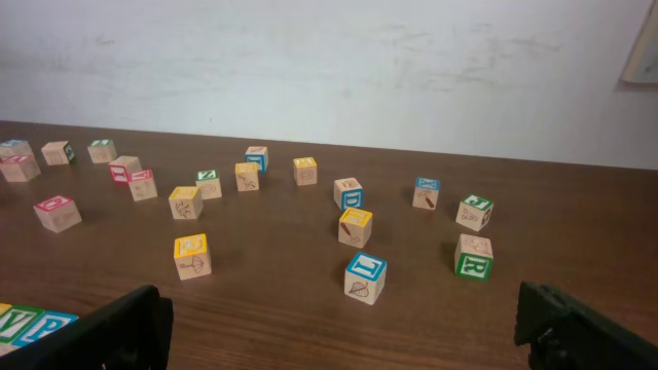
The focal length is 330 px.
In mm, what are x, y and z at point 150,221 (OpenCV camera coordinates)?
(-221, 48, 418)

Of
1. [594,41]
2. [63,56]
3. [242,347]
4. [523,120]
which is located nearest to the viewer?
[242,347]

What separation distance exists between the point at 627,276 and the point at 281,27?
1.858ft

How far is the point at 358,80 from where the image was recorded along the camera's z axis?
0.572 m

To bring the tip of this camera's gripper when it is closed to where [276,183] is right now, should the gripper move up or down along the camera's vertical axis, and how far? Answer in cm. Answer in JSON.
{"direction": "up", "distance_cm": 3.5}

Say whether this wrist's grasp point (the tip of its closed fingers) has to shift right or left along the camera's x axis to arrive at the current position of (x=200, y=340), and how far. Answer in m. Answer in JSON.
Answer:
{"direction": "left", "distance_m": 0.103}

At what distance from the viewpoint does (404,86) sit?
0.564 m

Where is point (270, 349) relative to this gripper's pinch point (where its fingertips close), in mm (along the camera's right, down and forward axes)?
(-44, 99, 173)

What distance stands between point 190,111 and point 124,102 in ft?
0.472

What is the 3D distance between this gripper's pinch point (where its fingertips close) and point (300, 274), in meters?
0.253

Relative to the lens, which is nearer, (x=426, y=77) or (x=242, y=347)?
(x=242, y=347)

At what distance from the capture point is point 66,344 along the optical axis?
0.197 feet

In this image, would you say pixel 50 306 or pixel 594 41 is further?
pixel 594 41

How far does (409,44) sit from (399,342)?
44.3cm

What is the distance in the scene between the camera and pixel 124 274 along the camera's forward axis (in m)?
0.336

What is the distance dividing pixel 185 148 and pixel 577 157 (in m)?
0.697

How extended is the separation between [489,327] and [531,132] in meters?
0.407

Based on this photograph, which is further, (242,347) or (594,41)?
(594,41)

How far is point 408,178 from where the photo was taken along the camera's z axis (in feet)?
1.720

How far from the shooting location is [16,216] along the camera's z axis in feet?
1.391

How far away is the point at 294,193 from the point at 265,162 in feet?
0.293

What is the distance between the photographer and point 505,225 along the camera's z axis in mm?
417

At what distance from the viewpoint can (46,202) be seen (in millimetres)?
398

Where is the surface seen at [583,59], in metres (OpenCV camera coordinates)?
(0.388, -0.188, 0.497)

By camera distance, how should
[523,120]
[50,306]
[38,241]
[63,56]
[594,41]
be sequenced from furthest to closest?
[63,56], [523,120], [594,41], [38,241], [50,306]

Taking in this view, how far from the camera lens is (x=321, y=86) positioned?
58.9 cm

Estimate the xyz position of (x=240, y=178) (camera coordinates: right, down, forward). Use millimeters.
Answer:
(-122, -8, 473)
